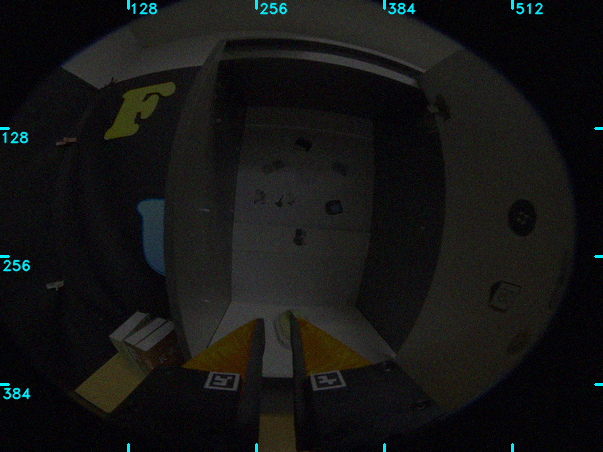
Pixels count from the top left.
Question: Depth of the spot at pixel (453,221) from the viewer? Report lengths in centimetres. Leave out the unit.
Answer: 23.1

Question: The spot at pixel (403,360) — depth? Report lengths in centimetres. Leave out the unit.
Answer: 25.0

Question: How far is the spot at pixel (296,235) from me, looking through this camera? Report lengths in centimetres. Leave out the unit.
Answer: 52.1

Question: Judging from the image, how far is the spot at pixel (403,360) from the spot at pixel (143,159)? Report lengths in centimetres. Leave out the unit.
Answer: 95.9

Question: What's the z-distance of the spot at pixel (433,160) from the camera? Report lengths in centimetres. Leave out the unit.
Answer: 27.5

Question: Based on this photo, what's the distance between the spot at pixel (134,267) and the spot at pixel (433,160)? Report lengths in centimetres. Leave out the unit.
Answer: 91.0

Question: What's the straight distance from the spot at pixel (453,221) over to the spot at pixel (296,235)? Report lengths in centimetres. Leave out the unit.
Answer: 37.0

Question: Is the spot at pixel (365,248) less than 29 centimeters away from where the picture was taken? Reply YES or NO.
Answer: NO

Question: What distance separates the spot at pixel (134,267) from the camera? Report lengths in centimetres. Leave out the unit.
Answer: 54.5

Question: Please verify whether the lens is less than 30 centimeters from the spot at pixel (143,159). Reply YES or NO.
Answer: NO

